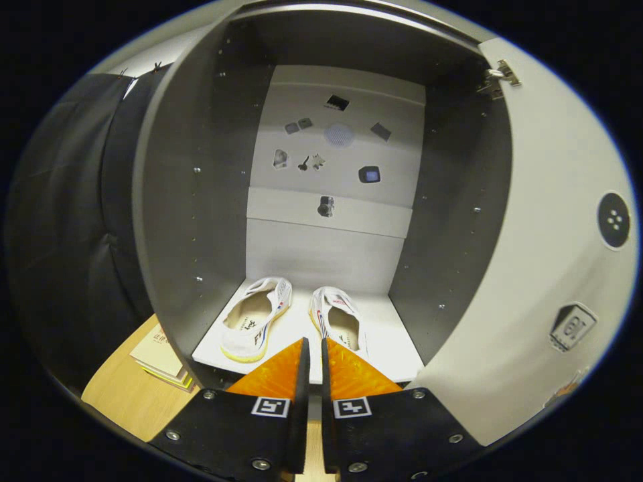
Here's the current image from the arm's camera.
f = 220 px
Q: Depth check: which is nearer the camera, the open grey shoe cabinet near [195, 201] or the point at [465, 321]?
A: the point at [465, 321]
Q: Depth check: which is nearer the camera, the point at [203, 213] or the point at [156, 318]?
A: the point at [203, 213]
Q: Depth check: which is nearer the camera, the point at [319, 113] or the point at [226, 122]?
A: the point at [226, 122]
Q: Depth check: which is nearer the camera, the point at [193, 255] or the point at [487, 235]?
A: the point at [487, 235]
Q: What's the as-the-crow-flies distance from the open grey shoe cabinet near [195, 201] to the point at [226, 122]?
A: 15.2 cm
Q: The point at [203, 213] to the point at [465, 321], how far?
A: 37.1 cm
